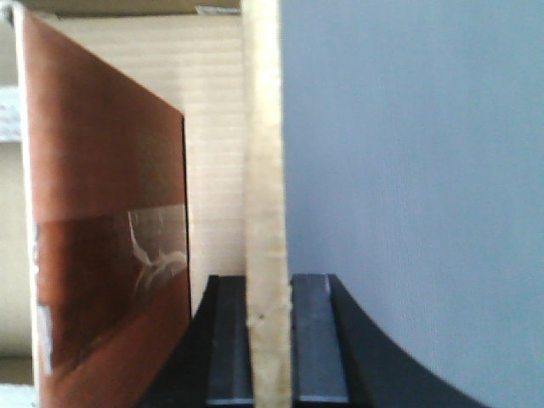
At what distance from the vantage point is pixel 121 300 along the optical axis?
15.0cm

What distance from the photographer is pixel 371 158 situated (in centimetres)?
42.1

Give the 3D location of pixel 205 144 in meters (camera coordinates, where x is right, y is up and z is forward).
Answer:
(-0.042, 0.029, 0.266)

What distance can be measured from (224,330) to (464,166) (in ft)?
1.28

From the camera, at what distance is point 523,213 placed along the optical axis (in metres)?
0.41

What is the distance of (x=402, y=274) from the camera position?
0.40 metres

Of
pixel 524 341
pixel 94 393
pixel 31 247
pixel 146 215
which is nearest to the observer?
pixel 31 247

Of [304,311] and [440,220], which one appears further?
[440,220]

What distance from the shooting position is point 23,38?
0.342ft

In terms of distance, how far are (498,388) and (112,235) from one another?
385 millimetres

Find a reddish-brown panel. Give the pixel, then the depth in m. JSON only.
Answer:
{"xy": [103, 212], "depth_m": 0.137}

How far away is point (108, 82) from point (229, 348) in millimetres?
103

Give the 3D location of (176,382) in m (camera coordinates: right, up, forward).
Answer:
(-0.016, -0.033, 0.073)

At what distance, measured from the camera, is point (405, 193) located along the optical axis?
1.361 feet

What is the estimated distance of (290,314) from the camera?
0.08 metres

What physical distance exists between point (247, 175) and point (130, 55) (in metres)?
0.22

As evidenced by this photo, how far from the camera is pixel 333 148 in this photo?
1.348 ft

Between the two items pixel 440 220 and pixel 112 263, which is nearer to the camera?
pixel 112 263
